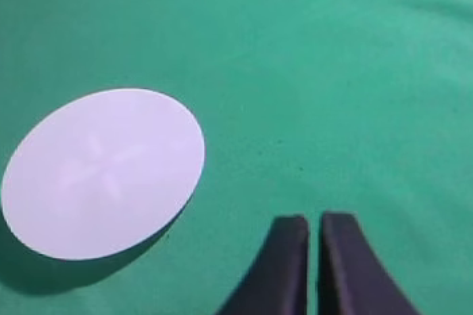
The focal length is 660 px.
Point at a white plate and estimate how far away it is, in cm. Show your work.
Pixel: (104, 173)
Endpoints: (6, 222), (199, 125)
Size in pixels = sqrt((199 - 6)**2 + (222 - 125)**2) = 216 px
Physical size ~ 11.8 cm
Depth = focal length * physical size / size in pixels = 660 * 11.8 / 216 = 36.1 cm
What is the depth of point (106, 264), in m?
0.36
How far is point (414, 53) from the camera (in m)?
0.40
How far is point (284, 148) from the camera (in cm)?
37.7
